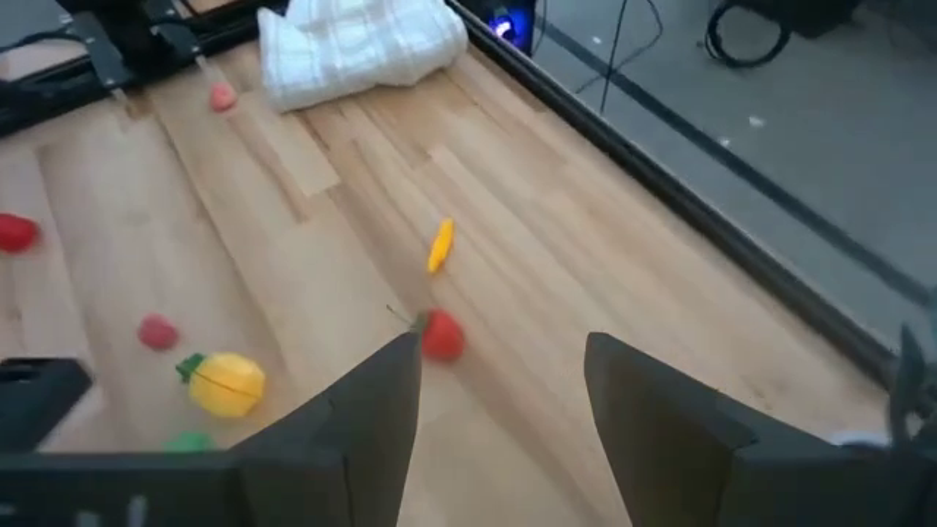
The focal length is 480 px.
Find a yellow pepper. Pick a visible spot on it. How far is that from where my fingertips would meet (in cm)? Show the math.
Where the fingertips would meet: pixel (511, 347), depth ≈ 10.9 cm
Yellow pepper: pixel (224, 379), depth ≈ 35.5 cm
Forward = object depth - fingertip depth = 35.5 - 10.9 = 24.6 cm
Right of the fingertips ≈ -19.1 cm
Down from the fingertips ≈ 6.7 cm
Distance = sqrt(forward^2 + right^2 + down^2) = sqrt(24.6^2 + (-19.1)^2 + 6.7^2) = 31.9 cm
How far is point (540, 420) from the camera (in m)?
0.38
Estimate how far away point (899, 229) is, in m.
1.46
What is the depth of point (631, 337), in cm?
41.3
